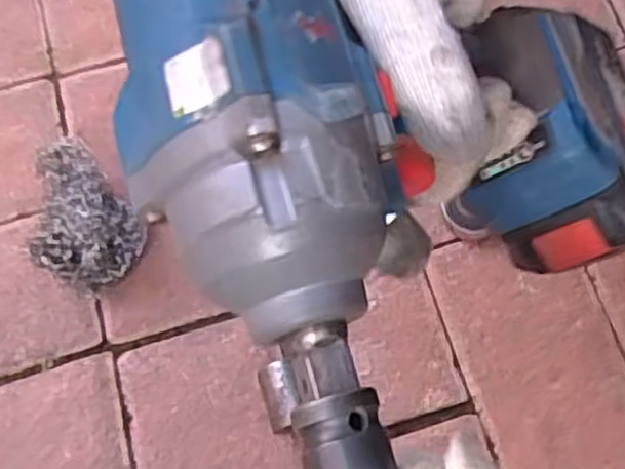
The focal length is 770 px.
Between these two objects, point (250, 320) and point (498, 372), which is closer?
point (250, 320)

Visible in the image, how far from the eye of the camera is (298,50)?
0.197 m

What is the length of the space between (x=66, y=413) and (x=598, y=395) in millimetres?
316

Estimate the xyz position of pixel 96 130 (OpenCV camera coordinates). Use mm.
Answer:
(-143, -71, 540)

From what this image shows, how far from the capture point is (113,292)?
19.00 inches

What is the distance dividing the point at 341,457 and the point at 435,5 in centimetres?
13.8

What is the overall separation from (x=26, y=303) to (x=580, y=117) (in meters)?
0.361

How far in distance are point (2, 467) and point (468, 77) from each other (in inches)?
14.73

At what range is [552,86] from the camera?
307 millimetres

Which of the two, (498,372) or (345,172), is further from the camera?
(498,372)

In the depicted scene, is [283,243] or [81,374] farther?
[81,374]

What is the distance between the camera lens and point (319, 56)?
20.1cm

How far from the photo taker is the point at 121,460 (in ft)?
1.547

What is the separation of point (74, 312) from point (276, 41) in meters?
0.348

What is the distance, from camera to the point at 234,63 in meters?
0.186

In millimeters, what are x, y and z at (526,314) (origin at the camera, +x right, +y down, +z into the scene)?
(134, 50, 470)

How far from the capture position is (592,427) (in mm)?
445

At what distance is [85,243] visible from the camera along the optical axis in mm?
464

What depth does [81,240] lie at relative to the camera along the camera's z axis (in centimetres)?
46.4

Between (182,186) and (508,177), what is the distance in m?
0.169

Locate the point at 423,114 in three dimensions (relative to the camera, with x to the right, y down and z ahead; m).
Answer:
(0.035, -0.038, 0.239)
